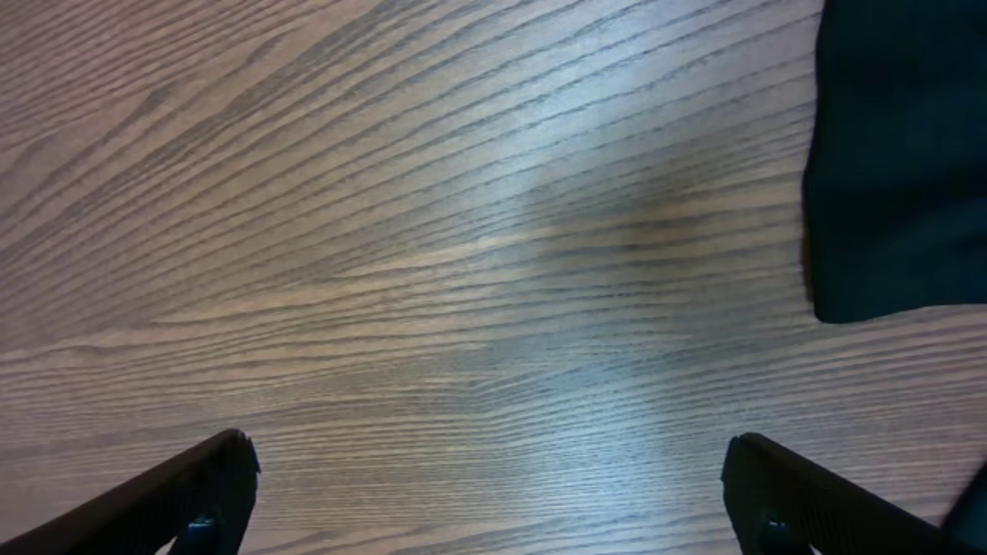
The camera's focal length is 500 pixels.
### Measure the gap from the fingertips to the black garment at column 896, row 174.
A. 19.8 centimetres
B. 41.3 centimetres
A.

